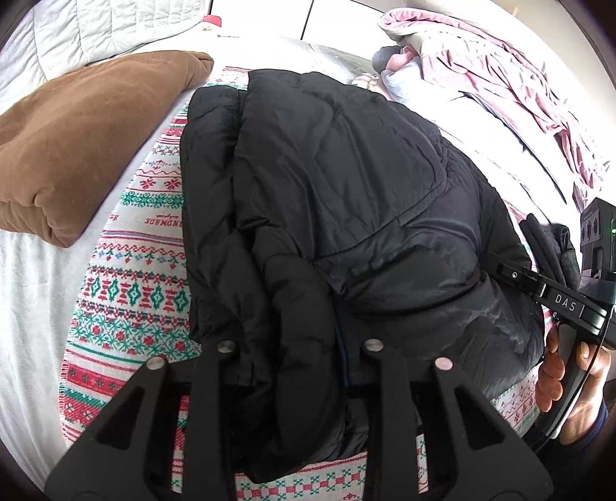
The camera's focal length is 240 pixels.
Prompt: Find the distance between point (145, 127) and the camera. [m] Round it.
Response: Approximately 0.21 m

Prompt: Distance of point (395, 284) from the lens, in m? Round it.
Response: Approximately 0.12 m

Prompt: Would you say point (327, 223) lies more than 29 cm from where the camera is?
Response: No

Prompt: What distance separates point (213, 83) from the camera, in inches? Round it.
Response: Approximately 14 in

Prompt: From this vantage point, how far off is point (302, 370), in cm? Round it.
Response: Approximately 7 cm

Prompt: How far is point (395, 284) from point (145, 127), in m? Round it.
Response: Approximately 0.30 m

